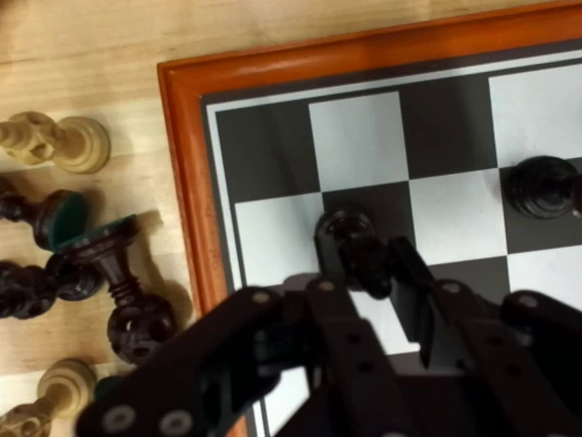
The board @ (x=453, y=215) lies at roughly 19.9 cm from the camera.
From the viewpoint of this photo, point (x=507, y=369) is 8.8 cm away.
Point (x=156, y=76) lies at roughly 21.6 cm from the camera.
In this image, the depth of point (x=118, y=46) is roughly 21.5 cm.
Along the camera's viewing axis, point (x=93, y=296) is 22.7 cm out.
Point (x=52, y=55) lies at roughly 21.6 cm from the camera.
